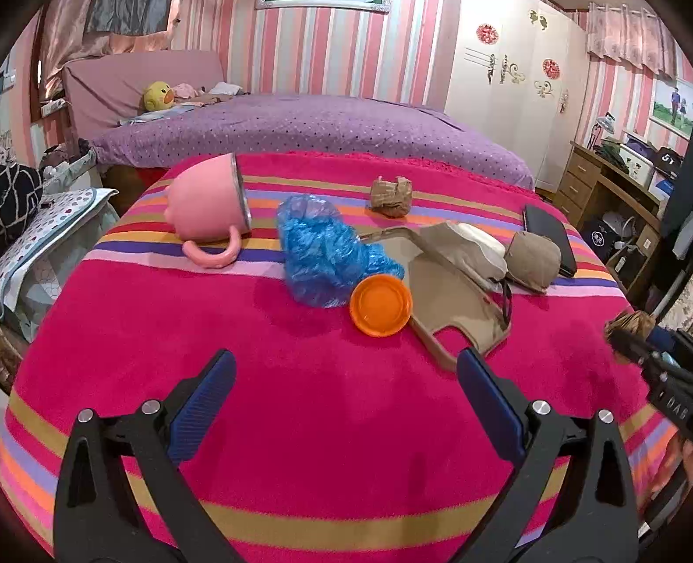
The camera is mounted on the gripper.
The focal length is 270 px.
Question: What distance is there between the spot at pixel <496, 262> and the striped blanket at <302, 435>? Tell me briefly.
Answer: Looks like 18.3 centimeters.

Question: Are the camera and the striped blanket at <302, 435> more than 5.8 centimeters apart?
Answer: yes

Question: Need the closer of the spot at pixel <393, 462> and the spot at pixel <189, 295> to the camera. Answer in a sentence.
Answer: The spot at pixel <393, 462> is closer to the camera.

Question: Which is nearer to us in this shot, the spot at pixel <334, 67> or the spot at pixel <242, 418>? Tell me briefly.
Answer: Going with the spot at pixel <242, 418>.

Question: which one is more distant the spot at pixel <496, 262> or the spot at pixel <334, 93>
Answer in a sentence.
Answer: The spot at pixel <334, 93> is further.

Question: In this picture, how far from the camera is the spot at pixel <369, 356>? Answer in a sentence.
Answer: It's about 16.2 centimeters away.

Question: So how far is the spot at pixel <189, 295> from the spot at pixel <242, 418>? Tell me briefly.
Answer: Best guess: 10.2 centimeters.

